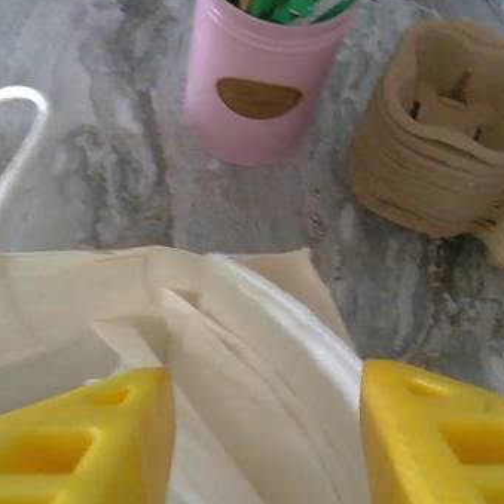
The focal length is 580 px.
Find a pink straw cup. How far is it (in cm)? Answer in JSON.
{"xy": [257, 73], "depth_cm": 36.9}
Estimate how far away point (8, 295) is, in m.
0.137
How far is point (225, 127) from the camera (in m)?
0.426
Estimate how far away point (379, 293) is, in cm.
42.8
